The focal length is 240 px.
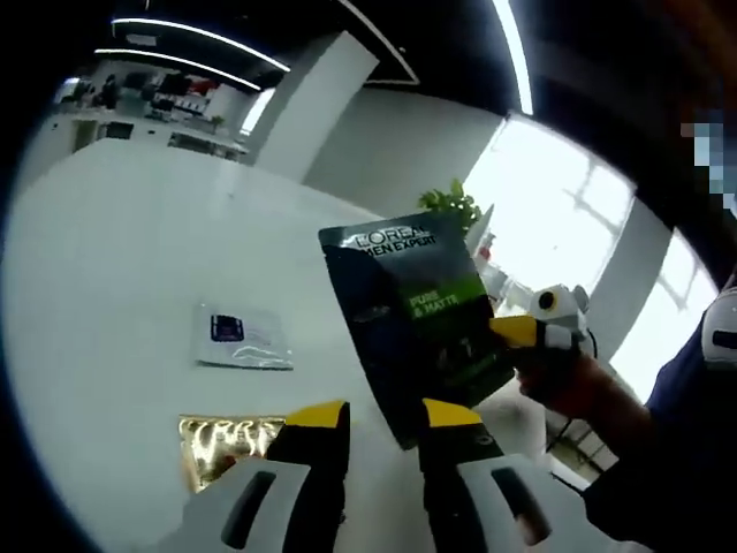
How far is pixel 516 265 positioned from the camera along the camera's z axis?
205.8 cm

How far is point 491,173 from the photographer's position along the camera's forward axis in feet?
6.903

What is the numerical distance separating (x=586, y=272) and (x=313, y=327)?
2.494m

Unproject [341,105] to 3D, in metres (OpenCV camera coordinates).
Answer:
(-0.451, -2.163, 2.237)

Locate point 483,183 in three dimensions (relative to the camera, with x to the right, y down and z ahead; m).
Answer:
(1.052, -1.077, 2.157)

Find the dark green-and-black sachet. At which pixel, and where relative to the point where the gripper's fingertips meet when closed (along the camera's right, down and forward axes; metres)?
(420, 324), offset (0.031, -0.026, 0.042)

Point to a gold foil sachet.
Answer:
(230, 444)

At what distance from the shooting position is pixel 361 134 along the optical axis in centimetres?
271.0

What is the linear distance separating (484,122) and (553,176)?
3.099 feet

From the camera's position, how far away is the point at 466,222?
968mm

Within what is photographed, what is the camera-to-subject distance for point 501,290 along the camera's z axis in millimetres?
285

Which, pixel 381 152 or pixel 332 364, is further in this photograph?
pixel 381 152

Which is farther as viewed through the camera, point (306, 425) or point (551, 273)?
point (551, 273)

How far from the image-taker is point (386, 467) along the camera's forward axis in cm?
10.8

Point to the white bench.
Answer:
(127, 265)

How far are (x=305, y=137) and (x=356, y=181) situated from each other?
2.742 feet

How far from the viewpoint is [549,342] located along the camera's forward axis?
0.564ft

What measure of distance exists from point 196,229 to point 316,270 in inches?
6.05

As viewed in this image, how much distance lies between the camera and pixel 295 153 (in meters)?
2.333

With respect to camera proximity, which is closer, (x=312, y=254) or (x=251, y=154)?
(x=312, y=254)
